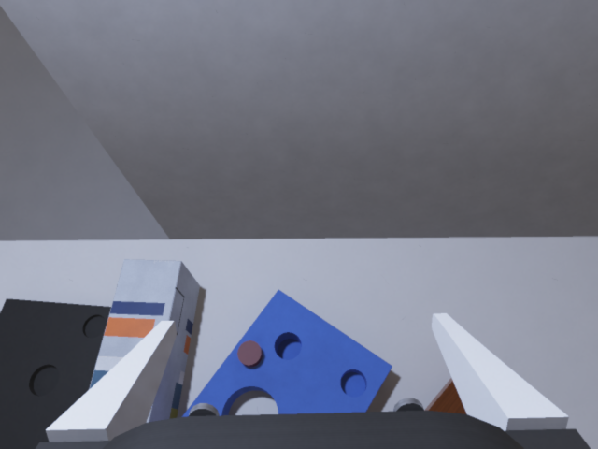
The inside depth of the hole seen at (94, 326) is 0.2in.
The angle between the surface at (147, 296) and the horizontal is 0 deg.
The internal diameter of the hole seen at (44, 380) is 1.2in.
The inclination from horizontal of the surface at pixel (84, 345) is 0 deg.
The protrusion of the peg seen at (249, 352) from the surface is 0.4in.
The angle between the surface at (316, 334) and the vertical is 90 deg.
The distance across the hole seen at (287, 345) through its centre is 1.1in.
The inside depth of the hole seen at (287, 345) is 1.1in.
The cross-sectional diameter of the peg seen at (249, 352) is 0.9in.
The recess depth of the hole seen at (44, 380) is 0.3in.
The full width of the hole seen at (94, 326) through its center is 1.0in.
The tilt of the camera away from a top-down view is 28 deg.
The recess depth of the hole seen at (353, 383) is 0.6in.
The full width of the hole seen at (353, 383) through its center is 1.0in.
